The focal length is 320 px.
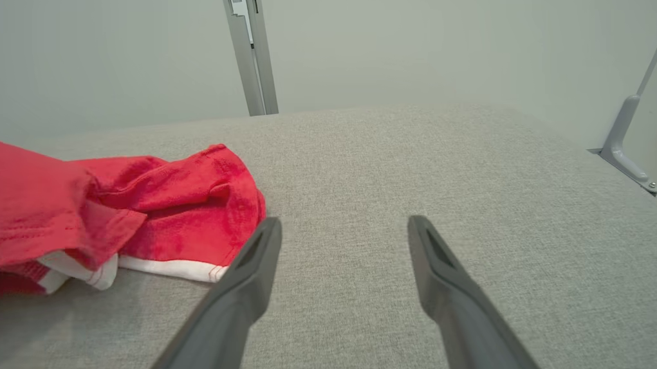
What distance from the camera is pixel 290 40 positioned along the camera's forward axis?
2.381 ft

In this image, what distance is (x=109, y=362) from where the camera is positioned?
0.178m

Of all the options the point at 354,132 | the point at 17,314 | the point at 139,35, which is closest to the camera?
the point at 17,314

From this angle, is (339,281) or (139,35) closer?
(339,281)

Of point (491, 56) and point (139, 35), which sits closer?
point (139, 35)

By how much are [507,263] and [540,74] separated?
779 millimetres

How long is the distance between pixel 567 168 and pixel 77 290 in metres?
0.446

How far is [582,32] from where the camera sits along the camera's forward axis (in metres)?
0.745

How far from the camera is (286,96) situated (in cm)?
79.3

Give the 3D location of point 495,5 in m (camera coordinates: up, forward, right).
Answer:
(0.398, 0.707, 0.370)

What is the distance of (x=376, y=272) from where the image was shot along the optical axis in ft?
0.715

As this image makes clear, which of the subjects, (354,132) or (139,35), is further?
(139,35)

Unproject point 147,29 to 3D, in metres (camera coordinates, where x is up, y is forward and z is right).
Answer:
(0.328, 0.681, -0.384)

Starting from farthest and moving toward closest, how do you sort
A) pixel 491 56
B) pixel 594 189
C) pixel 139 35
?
pixel 491 56, pixel 139 35, pixel 594 189

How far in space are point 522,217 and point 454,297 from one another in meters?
0.228

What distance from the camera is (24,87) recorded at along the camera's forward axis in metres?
0.720

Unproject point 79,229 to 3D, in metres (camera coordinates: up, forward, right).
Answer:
(-0.025, 0.169, -0.135)

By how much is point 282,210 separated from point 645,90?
1122 millimetres

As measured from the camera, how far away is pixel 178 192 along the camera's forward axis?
0.250m

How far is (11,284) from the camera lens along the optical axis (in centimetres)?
21.0

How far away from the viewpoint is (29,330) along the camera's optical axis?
193 millimetres

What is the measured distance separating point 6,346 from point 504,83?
3.162 ft

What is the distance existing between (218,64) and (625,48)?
993mm
